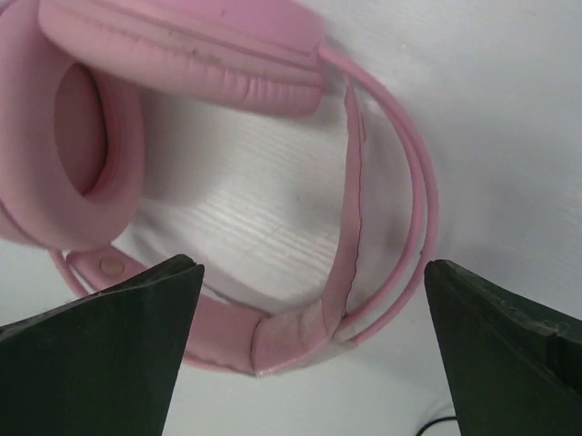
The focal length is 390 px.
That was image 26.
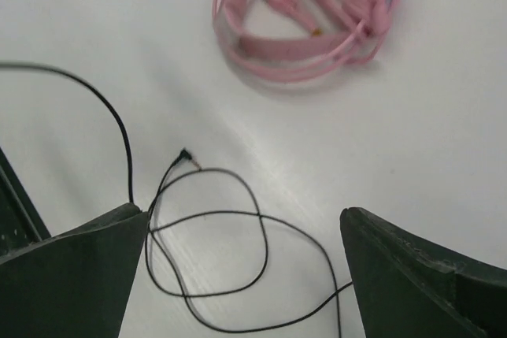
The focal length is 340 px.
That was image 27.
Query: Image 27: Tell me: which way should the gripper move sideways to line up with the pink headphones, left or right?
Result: right
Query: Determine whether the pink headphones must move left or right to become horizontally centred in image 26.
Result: right
